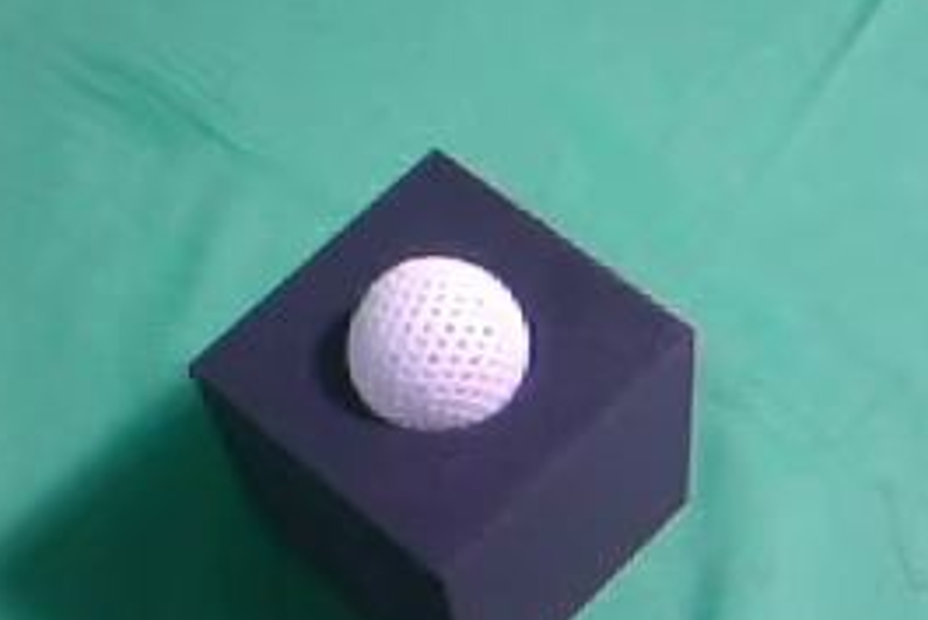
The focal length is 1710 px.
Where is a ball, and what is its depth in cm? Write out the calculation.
Position in the image: (439, 345)
Edges: (348, 343), (530, 343)
Span in pixels = 530 − 348 = 182 px
Physical span ≈ 4.0 cm
Distance = focal length × physical span / span in pixels = 1710 × 4.0 / 182 = 37.6 cm
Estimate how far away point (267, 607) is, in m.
0.45
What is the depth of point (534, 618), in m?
0.41
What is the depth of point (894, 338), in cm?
46.6
